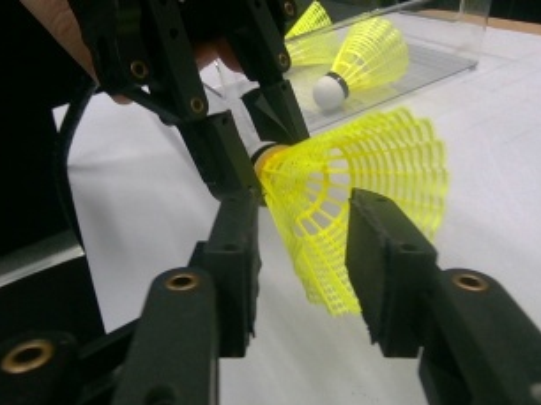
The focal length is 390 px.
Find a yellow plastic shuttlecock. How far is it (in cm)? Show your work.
Location: (372, 62)
Edges: (320, 78), (401, 39)
Size in the image = √((401 − 320)² + (78 − 39)²) = 90 px
Actual size ≈ 6.9 cm
Distance from the camera = focal length × actual size ÷ size in the image = 390 × 6.9 ÷ 90 = 29.9 cm
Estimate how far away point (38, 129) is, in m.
0.96
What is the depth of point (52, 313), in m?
0.27
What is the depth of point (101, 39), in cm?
11.8
